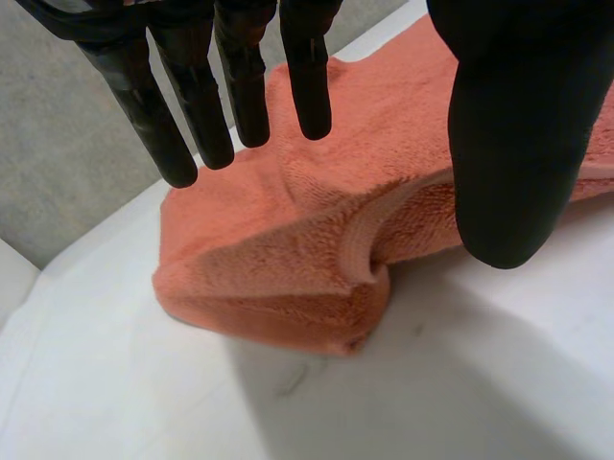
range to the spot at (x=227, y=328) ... 20.2 cm
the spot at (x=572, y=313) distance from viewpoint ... 12.3 cm
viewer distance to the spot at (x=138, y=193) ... 64.5 cm
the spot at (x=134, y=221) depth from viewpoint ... 49.7 cm
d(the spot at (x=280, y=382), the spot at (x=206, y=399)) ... 4.1 cm
